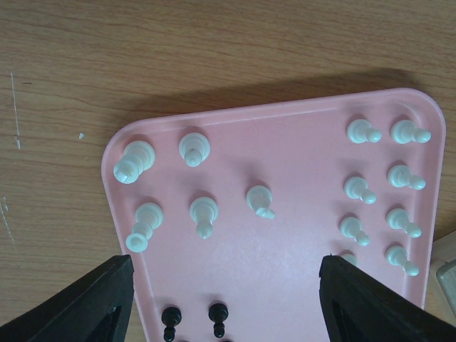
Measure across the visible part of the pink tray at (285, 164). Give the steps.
Real span ≈ 22.0 cm
Edge pixels: (120, 244), (436, 206)
Span in the image = √((436 − 120)² + (244 − 206)²) = 318 px
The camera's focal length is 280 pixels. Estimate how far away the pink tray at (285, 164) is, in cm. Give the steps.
Distance from the camera = focal length × real span ÷ span in the image = 280 × 22.0 ÷ 318 = 19.4 cm
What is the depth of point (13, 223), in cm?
19.3
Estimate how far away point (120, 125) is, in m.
0.178
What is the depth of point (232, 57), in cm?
17.0
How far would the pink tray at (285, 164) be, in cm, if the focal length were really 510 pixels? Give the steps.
Distance from the camera = focal length × real span ÷ span in the image = 510 × 22.0 ÷ 318 = 35.3 cm
